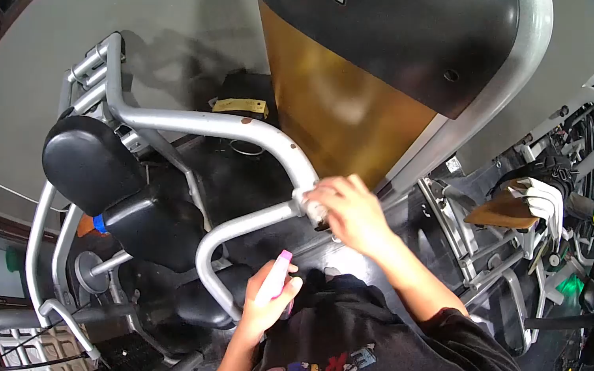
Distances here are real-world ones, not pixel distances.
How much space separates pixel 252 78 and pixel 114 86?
879 mm

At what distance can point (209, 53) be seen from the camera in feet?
3.411

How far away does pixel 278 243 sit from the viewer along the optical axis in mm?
1383

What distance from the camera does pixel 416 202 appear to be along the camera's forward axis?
146.5cm

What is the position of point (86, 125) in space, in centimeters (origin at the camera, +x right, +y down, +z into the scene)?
(-52.4, -14.4, 41.9)

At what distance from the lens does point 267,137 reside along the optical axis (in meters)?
0.455

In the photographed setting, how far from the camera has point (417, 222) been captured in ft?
4.825

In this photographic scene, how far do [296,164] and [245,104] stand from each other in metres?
0.788

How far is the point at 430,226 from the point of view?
144.4 cm

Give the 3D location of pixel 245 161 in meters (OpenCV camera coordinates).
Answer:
(-0.348, -0.158, 1.600)

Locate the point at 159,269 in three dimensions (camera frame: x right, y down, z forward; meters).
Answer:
(-0.918, 0.570, 1.371)

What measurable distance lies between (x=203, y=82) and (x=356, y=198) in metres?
1.189

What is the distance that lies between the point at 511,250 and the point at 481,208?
1.131 meters

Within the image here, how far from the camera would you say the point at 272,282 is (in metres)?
0.320

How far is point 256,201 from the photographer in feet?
5.327

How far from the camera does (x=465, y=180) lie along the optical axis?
1535mm
